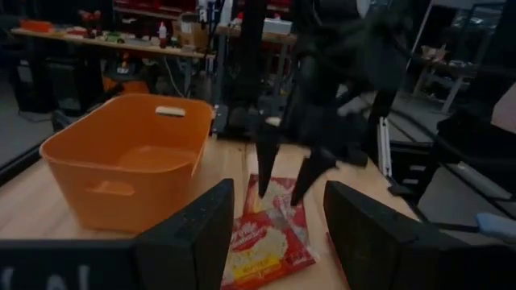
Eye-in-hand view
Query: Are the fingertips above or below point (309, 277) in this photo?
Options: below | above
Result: above
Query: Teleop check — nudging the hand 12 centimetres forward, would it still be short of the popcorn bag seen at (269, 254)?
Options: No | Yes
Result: Yes
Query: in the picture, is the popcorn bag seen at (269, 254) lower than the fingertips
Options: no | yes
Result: yes
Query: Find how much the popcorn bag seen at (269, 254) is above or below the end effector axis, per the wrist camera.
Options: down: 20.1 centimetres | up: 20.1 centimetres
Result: down: 20.1 centimetres
